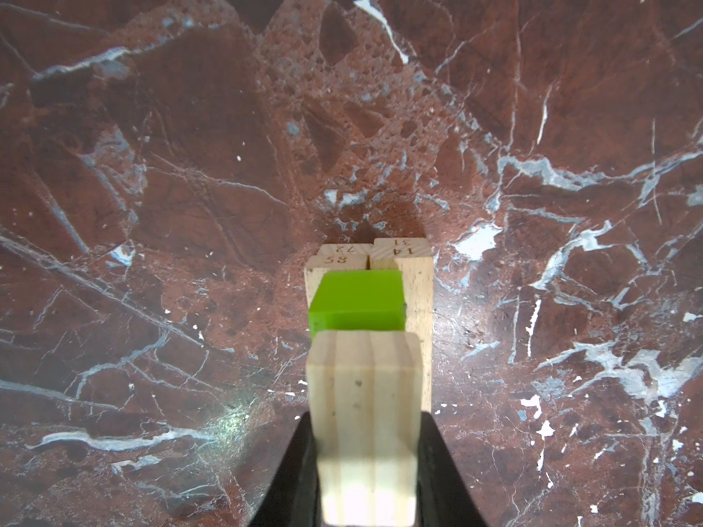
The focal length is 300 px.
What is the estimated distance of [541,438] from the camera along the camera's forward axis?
0.173 metres

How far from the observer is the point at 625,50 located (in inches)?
4.12

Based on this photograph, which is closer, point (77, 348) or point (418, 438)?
point (418, 438)

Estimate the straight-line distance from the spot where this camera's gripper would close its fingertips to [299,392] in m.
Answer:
0.094

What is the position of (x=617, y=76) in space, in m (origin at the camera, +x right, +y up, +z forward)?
(0.105, 0.069, 0.108)

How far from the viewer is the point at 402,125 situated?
0.403ft

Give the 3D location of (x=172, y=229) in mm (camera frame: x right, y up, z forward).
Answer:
(-84, 15, 150)

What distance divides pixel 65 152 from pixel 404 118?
15.0cm

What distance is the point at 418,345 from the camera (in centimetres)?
7.6

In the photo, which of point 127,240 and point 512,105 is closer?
point 512,105

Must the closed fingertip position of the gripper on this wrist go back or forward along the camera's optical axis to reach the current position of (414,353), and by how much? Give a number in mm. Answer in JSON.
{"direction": "back", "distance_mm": 20}

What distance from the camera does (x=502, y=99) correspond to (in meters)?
0.115

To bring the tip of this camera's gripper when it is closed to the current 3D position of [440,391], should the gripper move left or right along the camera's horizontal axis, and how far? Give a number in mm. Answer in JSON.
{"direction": "right", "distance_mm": 44}

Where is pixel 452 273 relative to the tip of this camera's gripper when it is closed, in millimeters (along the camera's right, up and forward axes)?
(42, 46, 49)

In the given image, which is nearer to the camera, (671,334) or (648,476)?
(671,334)

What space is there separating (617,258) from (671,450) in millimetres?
137

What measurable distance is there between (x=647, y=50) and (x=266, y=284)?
186 mm

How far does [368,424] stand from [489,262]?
9.7 centimetres

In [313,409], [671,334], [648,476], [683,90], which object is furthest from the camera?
[648,476]

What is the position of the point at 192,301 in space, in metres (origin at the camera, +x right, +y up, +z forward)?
(-0.082, -0.018, 0.163)

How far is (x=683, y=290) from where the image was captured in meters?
0.133

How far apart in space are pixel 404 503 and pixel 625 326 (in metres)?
0.144

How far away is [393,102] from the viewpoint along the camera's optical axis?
12.0cm

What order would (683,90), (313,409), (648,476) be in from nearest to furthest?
(313,409)
(683,90)
(648,476)

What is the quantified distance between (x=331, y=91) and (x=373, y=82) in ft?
0.056

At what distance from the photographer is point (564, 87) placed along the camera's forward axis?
11.1 cm

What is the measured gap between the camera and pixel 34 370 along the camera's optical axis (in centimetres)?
19.0
